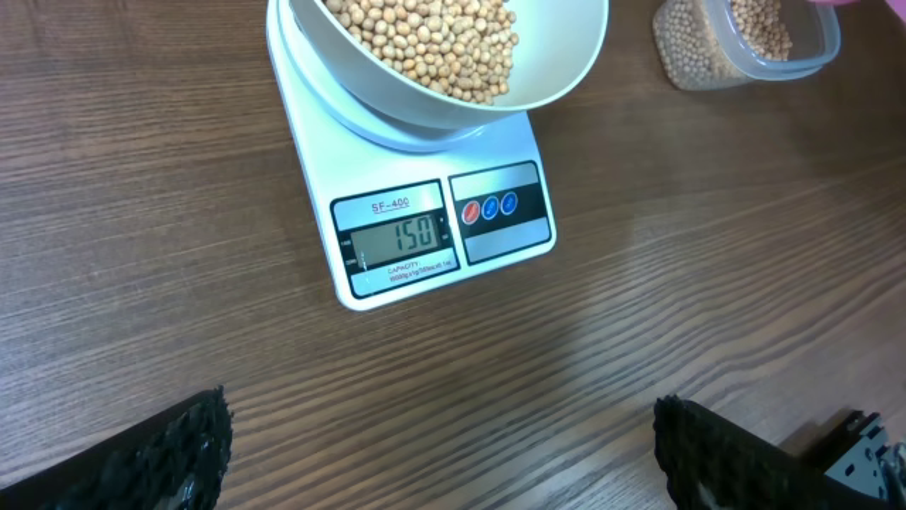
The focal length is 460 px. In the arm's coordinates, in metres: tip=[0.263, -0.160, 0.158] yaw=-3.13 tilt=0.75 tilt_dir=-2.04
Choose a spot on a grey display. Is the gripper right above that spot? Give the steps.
Grey display: pixel (404, 238)
Where the gripper would land: (326, 371)
Gap right in the image ~ 0.036 m
Gap up in the image ~ 0.074 m
Image right, in the arm's axes = (cos(yaw), sin(yaw)) = (cos(-3.13), sin(-3.13)) = (-1.000, -0.012)
Image up, in the arm's axes = (-sin(yaw), cos(yaw)) = (0.012, -1.000)
Move = gap right * image right + gap up * image up = 0.036 * (-1.000, -0.012) + 0.074 * (0.012, -1.000) = (-0.035, -0.074) m
Goal = tip + move = (0.263, -0.160) + (-0.035, -0.074) = (0.228, -0.234) m
Length of the move = sqrt((-0.035)**2 + (-0.074)**2) = 0.082 m
Lined up (within 0.02 m)? 0.082 >= 0.02, so no
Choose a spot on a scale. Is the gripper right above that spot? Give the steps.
Scale: pixel (432, 199)
Where the gripper would land: (326, 371)
Gap right in the image ~ 0.052 m
Gap up in the image ~ 0.099 m
Image right, in the arm's axes = (cos(yaw), sin(yaw)) = (cos(-3.13), sin(-3.13)) = (-1.000, -0.012)
Image up, in the arm's axes = (-sin(yaw), cos(yaw)) = (0.012, -1.000)
Move = gap right * image right + gap up * image up = 0.052 * (-1.000, -0.012) + 0.099 * (0.012, -1.000) = (-0.051, -0.100) m
Goal = tip + move = (0.263, -0.160) + (-0.051, -0.100) = (0.212, -0.260) m
Length of the move = sqrt((-0.051)**2 + (-0.100)**2) = 0.112 m
Lined up (within 0.02 m)? 0.112 >= 0.02, so no
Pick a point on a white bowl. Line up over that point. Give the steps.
White bowl: pixel (561, 26)
Where the gripper would land: (326, 371)
Gap right in the image ~ 0.105 m
Gap up in the image ~ 0.192 m
Image right, in the arm's axes = (cos(yaw), sin(yaw)) = (cos(-3.13), sin(-3.13)) = (-1.000, -0.012)
Image up, in the arm's axes = (-sin(yaw), cos(yaw)) = (0.012, -1.000)
Move = gap right * image right + gap up * image up = 0.105 * (-1.000, -0.012) + 0.192 * (0.012, -1.000) = (-0.103, -0.193) m
Goal = tip + move = (0.263, -0.160) + (-0.103, -0.193) = (0.160, -0.353) m
Length of the move = sqrt((-0.103)**2 + (-0.193)**2) = 0.219 m
Lined up to begin with (within 0.02 m)? 0.219 >= 0.02, so no
